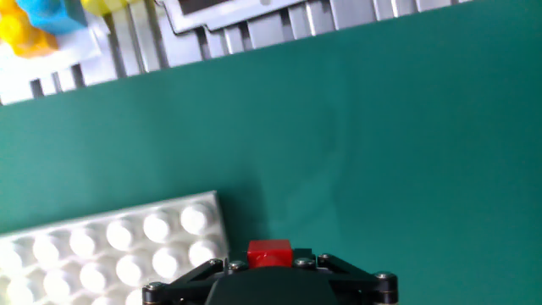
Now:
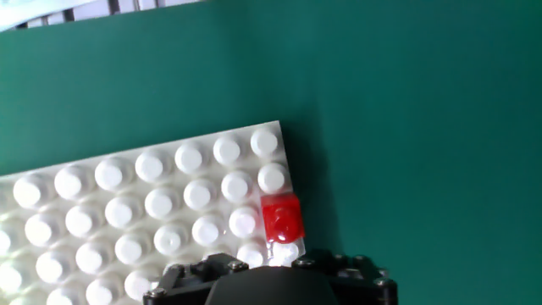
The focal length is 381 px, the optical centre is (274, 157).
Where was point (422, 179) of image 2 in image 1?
[356, 242]
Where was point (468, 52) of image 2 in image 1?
[398, 115]
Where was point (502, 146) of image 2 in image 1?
[442, 207]
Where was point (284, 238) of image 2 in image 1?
out of view
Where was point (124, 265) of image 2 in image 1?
out of view
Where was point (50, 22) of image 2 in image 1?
out of view
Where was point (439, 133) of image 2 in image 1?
[372, 196]
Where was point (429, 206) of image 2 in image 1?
[366, 269]
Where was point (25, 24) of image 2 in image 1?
out of view
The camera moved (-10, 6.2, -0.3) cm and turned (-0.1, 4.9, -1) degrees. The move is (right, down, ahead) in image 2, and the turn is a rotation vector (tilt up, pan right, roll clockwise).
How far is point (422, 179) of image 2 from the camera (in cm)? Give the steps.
In image 1: (356, 242)
Lens distortion: small
Without the rotation = (356, 242) rotated by (0.1, -4.9, 1) degrees = (321, 241)
Disparity in x = 321 - 422 = -101 px
Pixels from centre = 321 - 274 = 47 px
Depth = (focal length * move right - pixels from centre * move ahead) / disparity = (381 * (-10) - 47 * (-0.3)) / (-101) = (-3810 - (-14.1)) / (-101) = -3795.9 / (-101) = 37.6 cm
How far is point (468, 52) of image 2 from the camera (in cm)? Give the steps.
In image 1: (398, 115)
Lens distortion: small
Without the rotation = (398, 115) rotated by (0.1, -4.9, 1) degrees = (364, 117)
Disparity in x = 364 - 468 = -104 px
Pixels from centre = 364 - 274 = 90 px
Depth = (focal length * move right - pixels from centre * move ahead) / disparity = (381 * (-10) - 90 * (-0.3)) / (-104) = (-3810 - (-27)) / (-104) = -3783 / (-104) = 36.4 cm
